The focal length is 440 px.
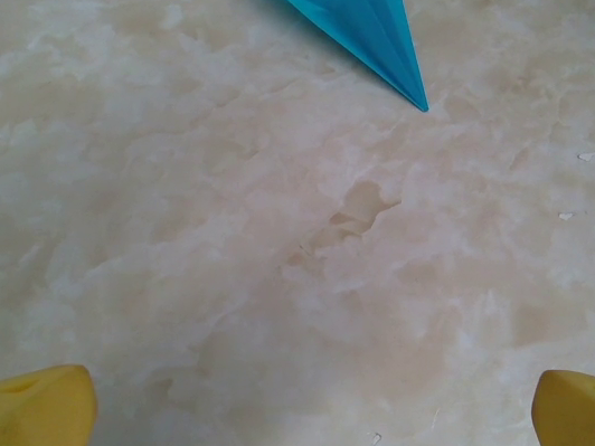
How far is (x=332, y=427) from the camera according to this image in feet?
0.705

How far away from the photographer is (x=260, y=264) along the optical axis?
250mm

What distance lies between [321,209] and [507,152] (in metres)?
0.132

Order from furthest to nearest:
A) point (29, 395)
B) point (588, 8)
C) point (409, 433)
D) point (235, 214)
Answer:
point (588, 8)
point (235, 214)
point (409, 433)
point (29, 395)

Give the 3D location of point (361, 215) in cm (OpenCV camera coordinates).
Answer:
(3.9, -0.5, 26.5)

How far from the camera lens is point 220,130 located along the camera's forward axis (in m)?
0.288

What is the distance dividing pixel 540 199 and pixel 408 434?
16.6 centimetres

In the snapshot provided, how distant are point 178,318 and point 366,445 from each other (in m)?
0.116

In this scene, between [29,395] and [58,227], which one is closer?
[29,395]

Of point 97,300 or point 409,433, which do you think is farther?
point 97,300

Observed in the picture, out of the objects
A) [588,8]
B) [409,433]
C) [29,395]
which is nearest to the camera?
[29,395]

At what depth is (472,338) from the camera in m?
0.235

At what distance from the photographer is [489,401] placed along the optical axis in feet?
0.727

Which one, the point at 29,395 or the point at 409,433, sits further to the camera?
the point at 409,433

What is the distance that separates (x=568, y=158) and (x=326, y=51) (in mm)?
183

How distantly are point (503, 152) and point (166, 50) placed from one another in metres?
0.244

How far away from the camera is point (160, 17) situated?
0.329 metres

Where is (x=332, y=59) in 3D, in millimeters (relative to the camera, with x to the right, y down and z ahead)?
(25, -117, 317)

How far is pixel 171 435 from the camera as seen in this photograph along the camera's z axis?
0.212 metres

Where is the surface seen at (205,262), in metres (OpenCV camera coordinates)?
(-0.052, 0.022, 0.250)

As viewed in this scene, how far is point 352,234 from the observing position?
0.260m

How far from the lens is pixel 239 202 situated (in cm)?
26.6

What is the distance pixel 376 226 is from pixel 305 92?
0.109 metres
